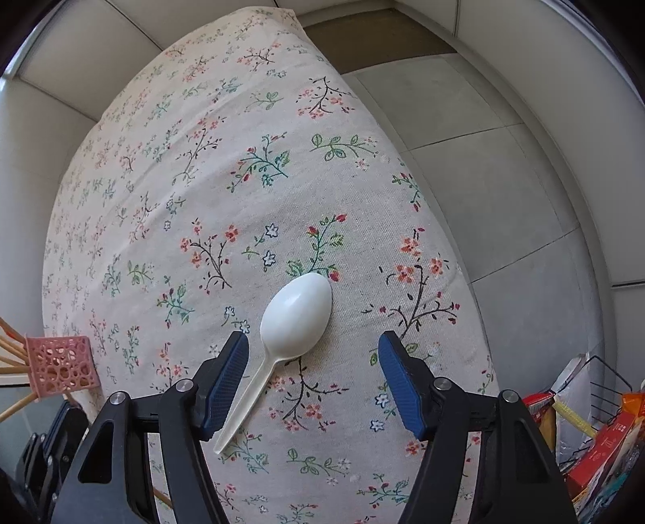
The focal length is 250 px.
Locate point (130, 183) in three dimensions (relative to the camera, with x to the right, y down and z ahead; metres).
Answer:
(-0.215, -0.103, 0.214)

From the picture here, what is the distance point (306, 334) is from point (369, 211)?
3.10 inches

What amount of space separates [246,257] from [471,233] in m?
0.44

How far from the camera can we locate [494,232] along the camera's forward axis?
39.8cm

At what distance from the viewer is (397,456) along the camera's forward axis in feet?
0.40

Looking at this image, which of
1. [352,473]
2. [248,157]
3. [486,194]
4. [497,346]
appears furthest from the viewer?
[486,194]

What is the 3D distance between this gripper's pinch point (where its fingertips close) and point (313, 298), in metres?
0.02

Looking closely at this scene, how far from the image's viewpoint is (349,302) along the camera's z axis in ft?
0.46

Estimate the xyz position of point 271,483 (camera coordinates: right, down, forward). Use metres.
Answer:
(-0.034, 0.166, 0.139)

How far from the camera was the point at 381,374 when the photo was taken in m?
0.13

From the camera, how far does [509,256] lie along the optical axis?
384mm

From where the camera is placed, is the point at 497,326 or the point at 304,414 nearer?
the point at 304,414

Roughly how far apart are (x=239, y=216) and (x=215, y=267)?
0.128ft

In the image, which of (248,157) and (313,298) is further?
(248,157)

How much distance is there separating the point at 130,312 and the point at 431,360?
0.830 ft

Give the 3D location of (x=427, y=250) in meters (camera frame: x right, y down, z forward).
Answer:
(0.064, -0.012, 0.130)

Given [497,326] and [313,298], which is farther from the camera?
[497,326]

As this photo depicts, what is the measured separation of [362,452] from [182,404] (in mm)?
124

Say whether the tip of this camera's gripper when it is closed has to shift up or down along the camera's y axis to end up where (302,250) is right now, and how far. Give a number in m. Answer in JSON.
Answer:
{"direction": "up", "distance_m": 0.050}

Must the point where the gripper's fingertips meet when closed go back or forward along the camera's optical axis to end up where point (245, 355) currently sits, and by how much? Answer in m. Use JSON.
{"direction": "back", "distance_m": 0.021}

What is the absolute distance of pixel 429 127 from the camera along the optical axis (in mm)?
448

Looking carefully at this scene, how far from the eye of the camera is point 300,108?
0.16 meters

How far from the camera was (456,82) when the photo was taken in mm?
436

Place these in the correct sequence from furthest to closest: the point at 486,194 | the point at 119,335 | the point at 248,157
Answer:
the point at 486,194, the point at 119,335, the point at 248,157

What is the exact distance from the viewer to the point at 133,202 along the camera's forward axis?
206mm

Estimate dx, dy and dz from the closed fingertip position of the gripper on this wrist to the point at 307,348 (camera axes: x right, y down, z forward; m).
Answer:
(-0.005, 0.007, 0.005)

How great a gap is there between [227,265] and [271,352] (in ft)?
0.21
